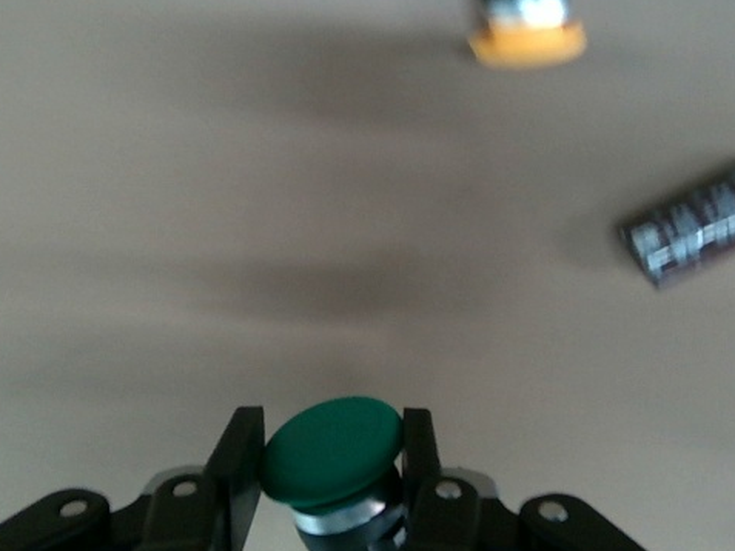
> gripper aperture needed for the green button?
(1) 3.6 centimetres
(2) 6.2 centimetres
1
